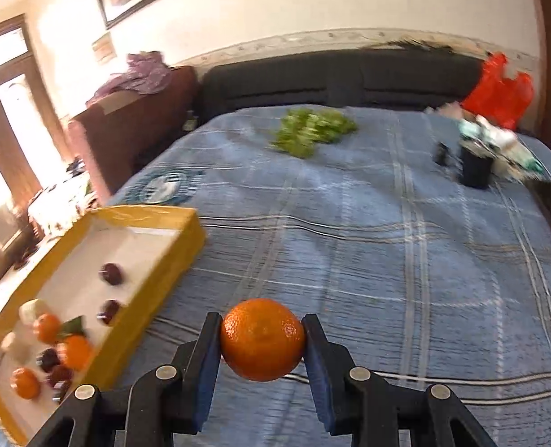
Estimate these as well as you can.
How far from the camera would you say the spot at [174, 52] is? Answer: approximately 165.9 cm
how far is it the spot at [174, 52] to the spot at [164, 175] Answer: approximately 175.5 cm
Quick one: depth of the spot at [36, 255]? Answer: approximately 183.9 cm
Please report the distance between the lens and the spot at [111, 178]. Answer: approximately 124.0 cm
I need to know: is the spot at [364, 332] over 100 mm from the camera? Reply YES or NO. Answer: YES
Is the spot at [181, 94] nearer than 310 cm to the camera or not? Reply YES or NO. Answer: YES
